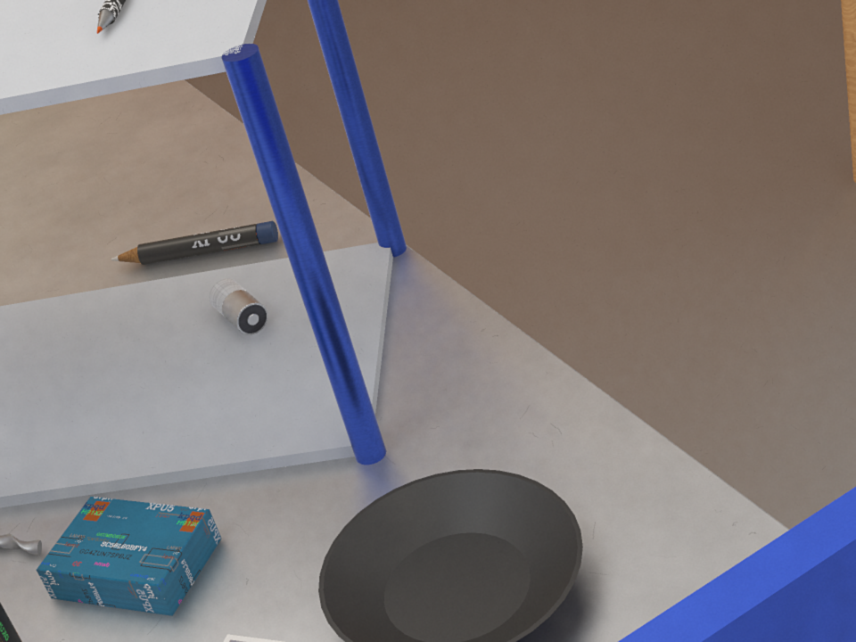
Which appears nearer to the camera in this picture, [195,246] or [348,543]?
[348,543]

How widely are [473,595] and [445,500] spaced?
0.07 metres

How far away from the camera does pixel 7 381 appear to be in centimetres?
114.5

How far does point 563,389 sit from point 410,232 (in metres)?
1.58

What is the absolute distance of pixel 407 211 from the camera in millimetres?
2623

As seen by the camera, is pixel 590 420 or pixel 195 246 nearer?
pixel 590 420

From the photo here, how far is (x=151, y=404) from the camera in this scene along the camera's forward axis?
1.08 metres

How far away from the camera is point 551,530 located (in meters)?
0.87

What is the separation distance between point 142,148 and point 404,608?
28.41 inches

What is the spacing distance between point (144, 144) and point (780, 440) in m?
0.94

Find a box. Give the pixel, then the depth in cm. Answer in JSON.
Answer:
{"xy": [130, 555], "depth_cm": 92.0}

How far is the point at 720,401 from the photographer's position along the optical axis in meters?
2.03

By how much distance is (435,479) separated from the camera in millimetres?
918

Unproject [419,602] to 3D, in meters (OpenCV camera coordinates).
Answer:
(-0.005, 0.164, 0.865)

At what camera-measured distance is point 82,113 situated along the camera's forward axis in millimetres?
1544

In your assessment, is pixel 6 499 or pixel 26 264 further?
pixel 26 264

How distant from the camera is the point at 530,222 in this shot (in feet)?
8.21

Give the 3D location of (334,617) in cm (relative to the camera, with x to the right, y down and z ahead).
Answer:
(-5.3, 16.8, 84.3)
